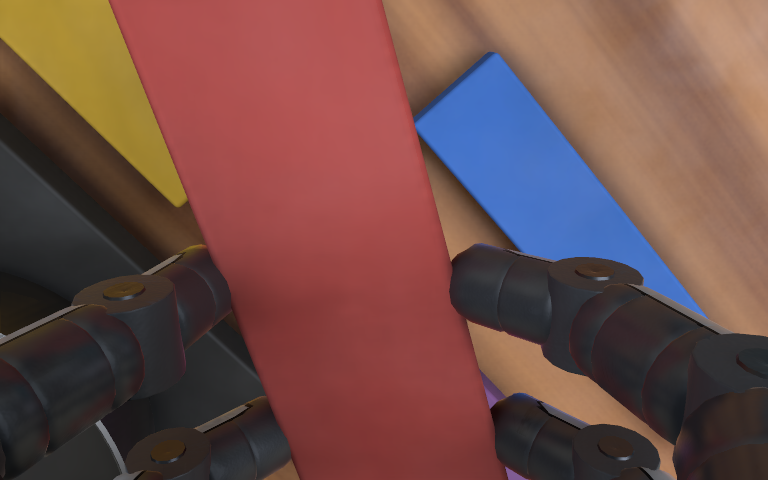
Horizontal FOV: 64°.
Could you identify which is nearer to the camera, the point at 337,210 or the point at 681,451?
the point at 681,451

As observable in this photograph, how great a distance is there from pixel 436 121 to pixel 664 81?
0.334 ft

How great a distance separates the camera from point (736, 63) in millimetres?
260

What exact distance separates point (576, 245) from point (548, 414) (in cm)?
15.2

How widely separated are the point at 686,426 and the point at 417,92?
0.21 meters

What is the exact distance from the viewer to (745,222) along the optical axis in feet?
0.93

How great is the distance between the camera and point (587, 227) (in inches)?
10.46

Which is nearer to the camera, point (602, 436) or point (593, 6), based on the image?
point (602, 436)

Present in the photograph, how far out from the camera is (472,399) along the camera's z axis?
0.13 metres

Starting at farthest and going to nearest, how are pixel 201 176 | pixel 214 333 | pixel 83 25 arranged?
pixel 214 333
pixel 83 25
pixel 201 176

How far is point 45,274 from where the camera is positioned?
0.27 metres

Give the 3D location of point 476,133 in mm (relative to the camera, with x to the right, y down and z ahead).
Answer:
(38, -44, 253)

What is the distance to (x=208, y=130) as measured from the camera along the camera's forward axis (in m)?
0.11

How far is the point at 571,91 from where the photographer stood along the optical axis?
0.867 ft

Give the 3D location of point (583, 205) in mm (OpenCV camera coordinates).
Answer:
(86, -15, 262)

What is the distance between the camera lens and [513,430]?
12.9 centimetres

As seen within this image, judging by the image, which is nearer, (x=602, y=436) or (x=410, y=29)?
(x=602, y=436)

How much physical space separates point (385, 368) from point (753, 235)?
237mm

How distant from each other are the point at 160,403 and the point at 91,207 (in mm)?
96

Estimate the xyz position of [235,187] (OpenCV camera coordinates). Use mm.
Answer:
(-28, -10, 113)

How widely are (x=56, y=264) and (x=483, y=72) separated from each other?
7.83 inches

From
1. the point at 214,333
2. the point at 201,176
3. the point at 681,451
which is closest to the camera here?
the point at 681,451

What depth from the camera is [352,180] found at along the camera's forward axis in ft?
0.37
